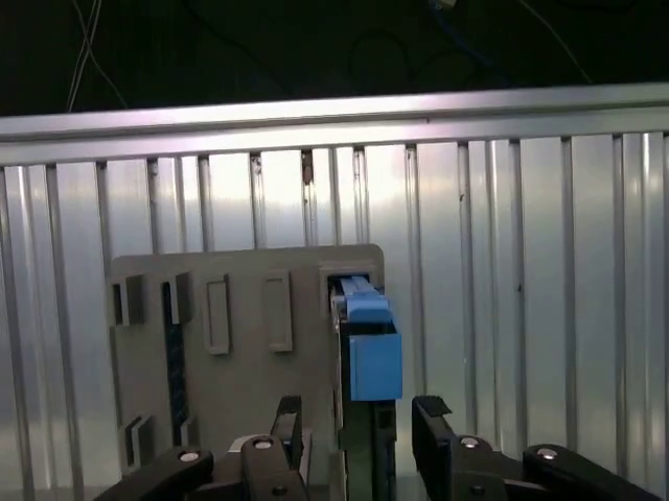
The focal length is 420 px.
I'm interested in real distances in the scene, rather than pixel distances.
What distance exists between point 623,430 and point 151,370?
378 mm

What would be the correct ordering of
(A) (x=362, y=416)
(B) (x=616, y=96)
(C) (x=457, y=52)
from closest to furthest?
(A) (x=362, y=416)
(B) (x=616, y=96)
(C) (x=457, y=52)

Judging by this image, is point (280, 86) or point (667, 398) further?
point (280, 86)

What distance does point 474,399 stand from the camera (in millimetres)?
327

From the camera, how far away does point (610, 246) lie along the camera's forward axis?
12.59 inches

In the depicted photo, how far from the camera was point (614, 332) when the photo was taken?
12.72 inches

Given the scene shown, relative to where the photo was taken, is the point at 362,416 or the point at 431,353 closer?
the point at 362,416

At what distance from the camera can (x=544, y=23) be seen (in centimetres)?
112.8

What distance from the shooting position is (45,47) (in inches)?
44.95

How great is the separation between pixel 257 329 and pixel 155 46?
1.126 meters

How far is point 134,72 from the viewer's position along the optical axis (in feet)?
3.750

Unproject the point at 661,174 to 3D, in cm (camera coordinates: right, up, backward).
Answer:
(25.4, 6.2, -31.7)

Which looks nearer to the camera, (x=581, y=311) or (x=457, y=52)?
(x=581, y=311)

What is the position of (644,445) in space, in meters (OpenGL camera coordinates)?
(0.249, -0.152, -0.328)

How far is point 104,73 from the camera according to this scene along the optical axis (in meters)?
1.144

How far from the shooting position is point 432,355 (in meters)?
0.325

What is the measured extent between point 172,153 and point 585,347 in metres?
0.356

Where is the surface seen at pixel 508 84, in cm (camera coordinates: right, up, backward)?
(48.8, 47.3, -113.7)

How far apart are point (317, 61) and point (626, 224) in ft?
3.278

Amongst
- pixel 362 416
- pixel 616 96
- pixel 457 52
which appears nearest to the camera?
pixel 362 416

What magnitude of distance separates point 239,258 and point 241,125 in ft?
0.338

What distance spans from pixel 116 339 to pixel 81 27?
1198mm

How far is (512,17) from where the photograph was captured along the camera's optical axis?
112.6 centimetres
